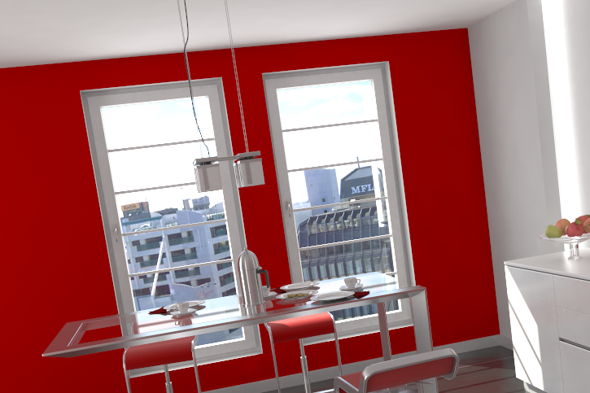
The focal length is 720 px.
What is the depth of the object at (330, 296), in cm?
340.9
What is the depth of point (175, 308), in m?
3.741
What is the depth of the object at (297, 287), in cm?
389.6
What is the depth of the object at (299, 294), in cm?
359.9
